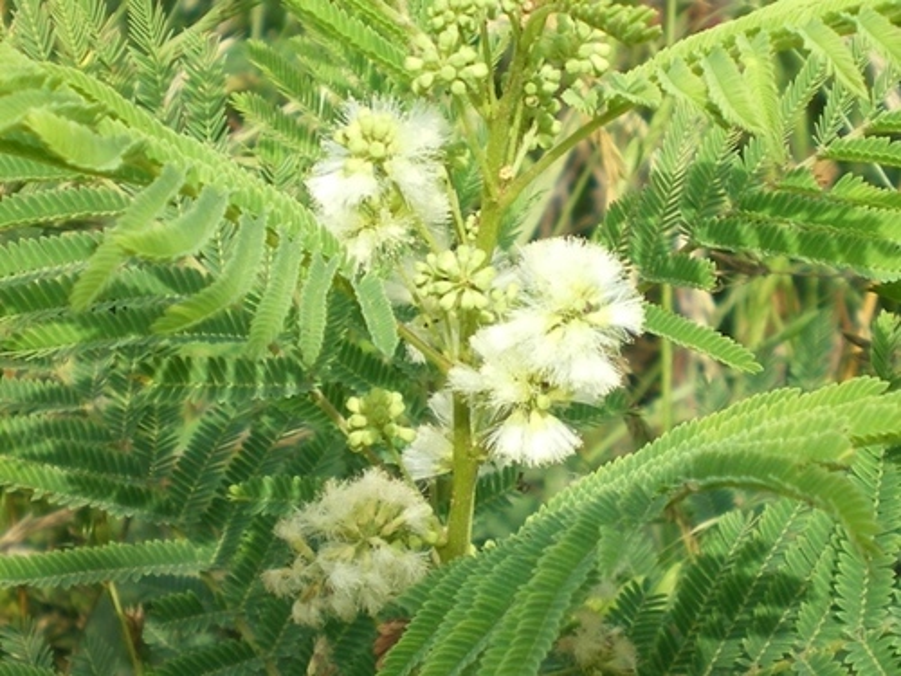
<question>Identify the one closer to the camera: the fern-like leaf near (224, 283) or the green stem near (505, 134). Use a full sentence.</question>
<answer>Of the fern-like leaf near (224, 283) and the green stem near (505, 134), the lower depth value goes to the fern-like leaf.</answer>
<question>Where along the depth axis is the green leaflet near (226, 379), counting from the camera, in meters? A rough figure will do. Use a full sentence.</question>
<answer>Relative to the camera, the green leaflet near (226, 379) sits at a depth of 0.51 meters.</answer>
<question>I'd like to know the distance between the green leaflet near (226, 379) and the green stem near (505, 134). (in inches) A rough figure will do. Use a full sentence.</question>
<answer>The 3D distance between the green leaflet near (226, 379) and the green stem near (505, 134) comes to 3 inches.</answer>
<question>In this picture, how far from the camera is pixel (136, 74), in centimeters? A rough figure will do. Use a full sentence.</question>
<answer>Pixel (136, 74) sits 56 centimeters from the camera.</answer>
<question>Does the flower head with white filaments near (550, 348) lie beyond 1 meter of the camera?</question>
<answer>no</answer>
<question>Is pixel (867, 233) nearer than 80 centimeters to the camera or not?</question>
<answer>yes</answer>
